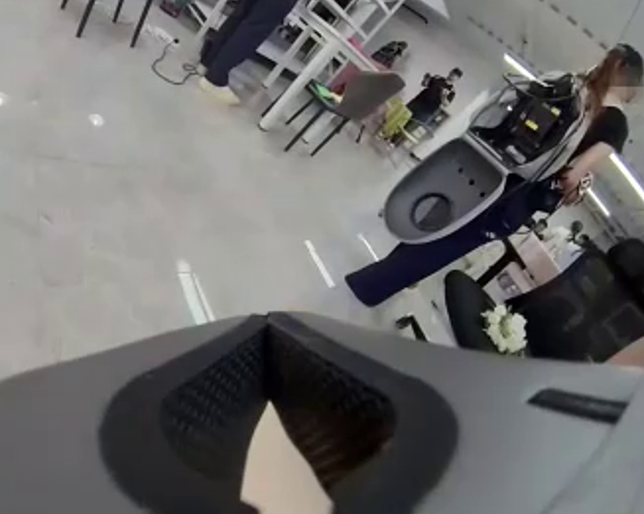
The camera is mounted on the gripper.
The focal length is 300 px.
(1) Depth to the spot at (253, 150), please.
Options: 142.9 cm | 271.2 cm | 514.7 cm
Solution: 142.9 cm
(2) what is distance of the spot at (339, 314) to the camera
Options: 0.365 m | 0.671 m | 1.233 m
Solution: 1.233 m
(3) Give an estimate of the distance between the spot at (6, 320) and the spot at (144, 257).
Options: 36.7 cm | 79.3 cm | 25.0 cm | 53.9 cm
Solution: 36.7 cm
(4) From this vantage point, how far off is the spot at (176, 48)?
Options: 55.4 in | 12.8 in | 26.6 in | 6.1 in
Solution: 55.4 in
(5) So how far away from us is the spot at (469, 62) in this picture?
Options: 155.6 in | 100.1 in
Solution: 155.6 in
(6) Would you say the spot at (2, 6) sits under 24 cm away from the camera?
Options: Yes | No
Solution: No
